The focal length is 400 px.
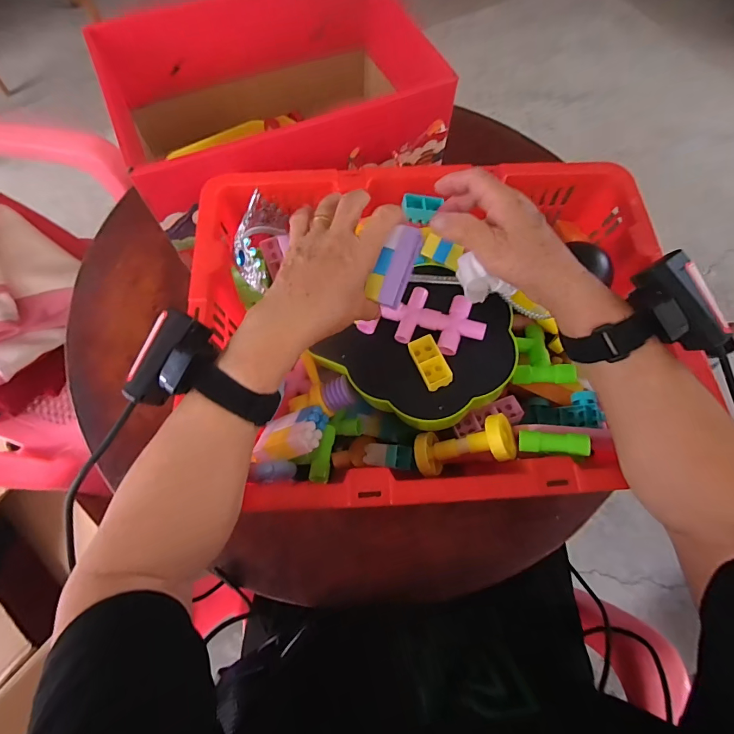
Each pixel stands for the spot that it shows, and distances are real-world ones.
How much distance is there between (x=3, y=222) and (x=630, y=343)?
0.799m

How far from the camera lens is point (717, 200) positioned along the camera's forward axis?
1.319 meters

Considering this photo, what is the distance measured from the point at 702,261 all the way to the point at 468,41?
3.884ft

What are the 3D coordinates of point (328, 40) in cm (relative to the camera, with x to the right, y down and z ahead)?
(-5.7, -48.6, 58.9)

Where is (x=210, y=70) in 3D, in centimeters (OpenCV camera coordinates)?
(-22.8, -43.2, 57.6)

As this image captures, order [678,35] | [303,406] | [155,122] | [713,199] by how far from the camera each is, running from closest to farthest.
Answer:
[303,406], [155,122], [713,199], [678,35]

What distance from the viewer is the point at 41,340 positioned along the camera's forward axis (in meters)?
0.578

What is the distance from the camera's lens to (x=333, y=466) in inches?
18.16

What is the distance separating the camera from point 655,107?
1296 mm

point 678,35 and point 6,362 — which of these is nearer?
point 6,362

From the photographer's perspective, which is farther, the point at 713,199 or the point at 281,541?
the point at 713,199

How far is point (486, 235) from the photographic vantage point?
0.986 ft

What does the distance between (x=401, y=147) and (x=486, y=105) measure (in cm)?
128.5

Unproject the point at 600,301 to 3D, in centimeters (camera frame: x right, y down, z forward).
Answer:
(16.9, -4.7, 28.6)

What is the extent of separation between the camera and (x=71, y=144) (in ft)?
2.227

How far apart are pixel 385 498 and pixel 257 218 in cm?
33.3

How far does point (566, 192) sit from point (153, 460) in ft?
1.639

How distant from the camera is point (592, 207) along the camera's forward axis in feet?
1.549

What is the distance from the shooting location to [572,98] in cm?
137.3

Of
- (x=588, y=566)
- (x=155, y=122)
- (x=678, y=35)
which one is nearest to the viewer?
(x=155, y=122)

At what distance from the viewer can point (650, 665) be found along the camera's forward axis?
0.371 m

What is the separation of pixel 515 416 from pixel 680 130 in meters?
1.495

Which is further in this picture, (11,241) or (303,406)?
(11,241)
